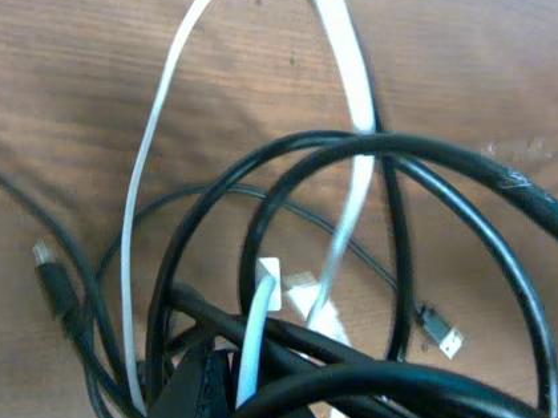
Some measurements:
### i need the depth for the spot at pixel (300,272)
Roughly 9.6 inches

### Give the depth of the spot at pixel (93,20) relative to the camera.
Roughly 9.2 inches

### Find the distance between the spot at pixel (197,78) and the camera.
Roughly 10.0 inches

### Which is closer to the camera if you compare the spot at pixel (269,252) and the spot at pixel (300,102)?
The spot at pixel (269,252)

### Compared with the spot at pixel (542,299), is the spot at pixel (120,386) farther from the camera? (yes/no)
No

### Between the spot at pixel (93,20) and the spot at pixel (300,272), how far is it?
Roughly 7.2 inches

